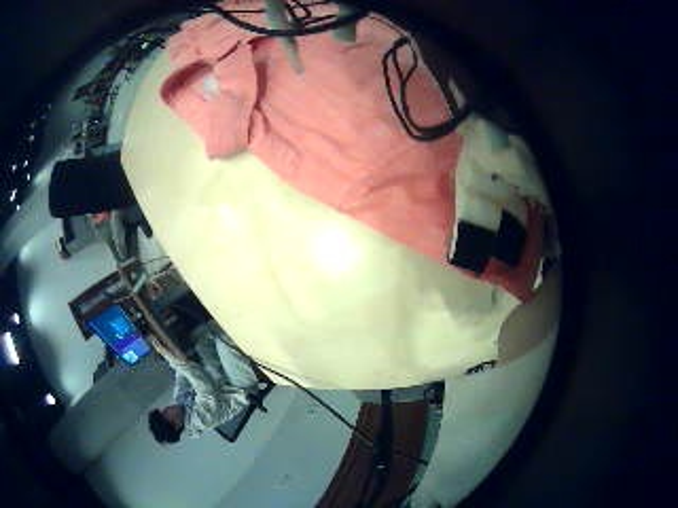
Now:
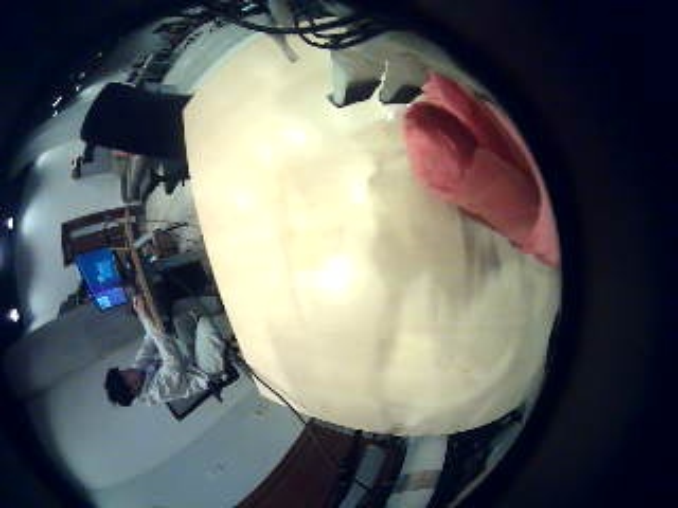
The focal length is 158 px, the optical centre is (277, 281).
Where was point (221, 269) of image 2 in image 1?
[183, 268]
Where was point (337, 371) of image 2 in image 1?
[307, 318]
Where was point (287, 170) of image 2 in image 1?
[179, 158]
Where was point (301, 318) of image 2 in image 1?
[244, 273]
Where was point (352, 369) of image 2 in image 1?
[318, 307]
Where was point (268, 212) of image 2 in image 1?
[182, 197]
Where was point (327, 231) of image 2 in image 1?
[215, 180]
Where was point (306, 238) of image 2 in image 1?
[208, 196]
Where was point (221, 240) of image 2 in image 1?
[172, 242]
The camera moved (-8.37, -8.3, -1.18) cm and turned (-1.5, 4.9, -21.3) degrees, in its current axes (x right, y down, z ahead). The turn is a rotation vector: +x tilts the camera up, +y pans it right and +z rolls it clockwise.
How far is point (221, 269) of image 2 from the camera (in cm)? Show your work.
Match in image 1: (183, 268)
Lens distortion: too large to triangulate
Estimated depth ≈ 28.2 cm
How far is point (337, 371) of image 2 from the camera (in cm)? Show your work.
Match in image 1: (307, 318)
Lens distortion: too large to triangulate
Estimated depth ≈ 20.0 cm
